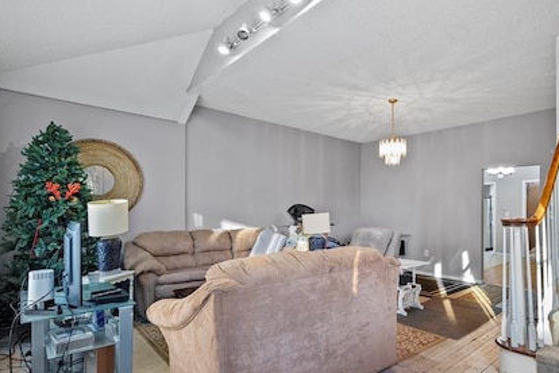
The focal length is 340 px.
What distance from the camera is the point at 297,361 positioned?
76.9 inches

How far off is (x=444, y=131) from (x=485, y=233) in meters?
2.02

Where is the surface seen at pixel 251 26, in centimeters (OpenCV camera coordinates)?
(-21, -139, 316)

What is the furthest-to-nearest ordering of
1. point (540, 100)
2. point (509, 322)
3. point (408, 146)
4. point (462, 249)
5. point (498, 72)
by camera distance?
point (408, 146), point (462, 249), point (540, 100), point (498, 72), point (509, 322)

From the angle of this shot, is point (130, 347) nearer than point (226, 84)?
Yes

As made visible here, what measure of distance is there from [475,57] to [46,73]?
4633mm

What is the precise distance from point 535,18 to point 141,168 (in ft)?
15.6

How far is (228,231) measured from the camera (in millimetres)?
5384

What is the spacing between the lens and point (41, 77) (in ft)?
14.0

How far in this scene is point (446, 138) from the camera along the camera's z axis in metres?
6.02

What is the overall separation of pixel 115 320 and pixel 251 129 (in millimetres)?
4012

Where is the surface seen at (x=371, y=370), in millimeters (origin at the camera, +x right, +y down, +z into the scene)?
(697, 1374, 2337)

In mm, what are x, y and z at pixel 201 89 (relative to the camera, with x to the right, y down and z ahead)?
(-979, -1268, 4836)

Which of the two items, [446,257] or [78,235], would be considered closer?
[78,235]

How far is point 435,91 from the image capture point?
14.1ft

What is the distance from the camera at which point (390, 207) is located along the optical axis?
694 centimetres

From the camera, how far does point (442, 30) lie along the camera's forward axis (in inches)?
112

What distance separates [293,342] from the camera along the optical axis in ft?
6.34

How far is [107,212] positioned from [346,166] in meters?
5.55

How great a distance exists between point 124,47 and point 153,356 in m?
3.14

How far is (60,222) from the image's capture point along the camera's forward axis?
365 cm

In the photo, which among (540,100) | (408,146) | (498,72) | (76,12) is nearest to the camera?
(76,12)

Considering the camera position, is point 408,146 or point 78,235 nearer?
point 78,235
